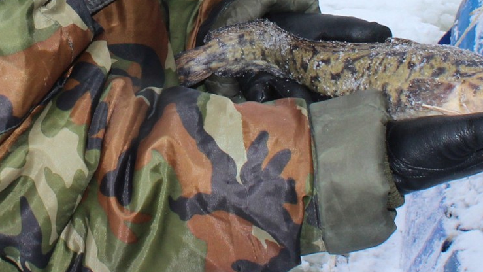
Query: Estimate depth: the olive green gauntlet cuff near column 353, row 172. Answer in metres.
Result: Its depth is about 0.838 metres.
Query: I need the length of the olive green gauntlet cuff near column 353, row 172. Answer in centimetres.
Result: Approximately 14.4 centimetres.
